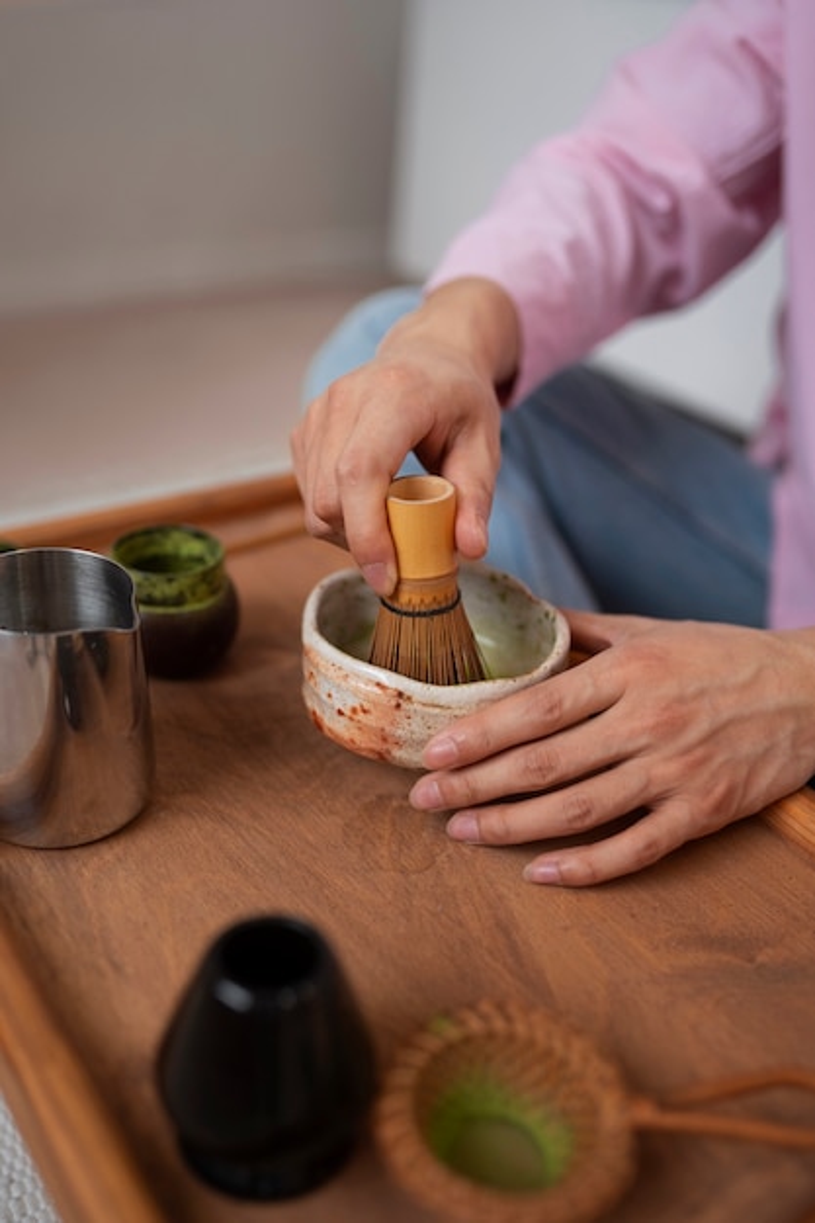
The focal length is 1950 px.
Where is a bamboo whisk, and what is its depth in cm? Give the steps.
Position in the image: (425, 590)
Opposite edges: (419, 475), (430, 682)
Size in the image = sqrt((430 - 419)^2 + (682 - 475)^2) = 207 px
Actual size: about 8.5 cm
Distance from the camera = focal length * actual size / size in the image = 1950 * 8.5 / 207 = 80.1 cm
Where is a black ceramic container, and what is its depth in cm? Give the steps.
Position in the image: (268, 1063)
Opposite edges: (262, 1198), (272, 917)
Size in the image = sqrt((272 - 262)^2 + (1198 - 917)^2) = 281 px
Actual size: about 9.3 cm
Distance from the camera = focal length * actual size / size in the image = 1950 * 9.3 / 281 = 64.5 cm
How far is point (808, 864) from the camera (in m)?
0.81
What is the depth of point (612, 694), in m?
0.80
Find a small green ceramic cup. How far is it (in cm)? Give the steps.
Position in the image: (180, 596)
Opposite edges: (161, 526), (200, 673)
Size in the image = sqrt((200 - 161)^2 + (673 - 526)^2) = 152 px
Actual size: about 7.0 cm
Distance from the camera = focal length * actual size / size in the image = 1950 * 7.0 / 152 = 89.8 cm
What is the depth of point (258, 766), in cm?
85.0
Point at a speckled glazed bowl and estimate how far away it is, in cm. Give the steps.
Position in the image: (413, 702)
Opposite edges: (303, 690), (567, 628)
Size in the image = sqrt((567 - 303)^2 + (690 - 628)^2) = 271 px
Actual size: about 11.4 cm
Distance from the camera = focal length * actual size / size in the image = 1950 * 11.4 / 271 = 82.0 cm
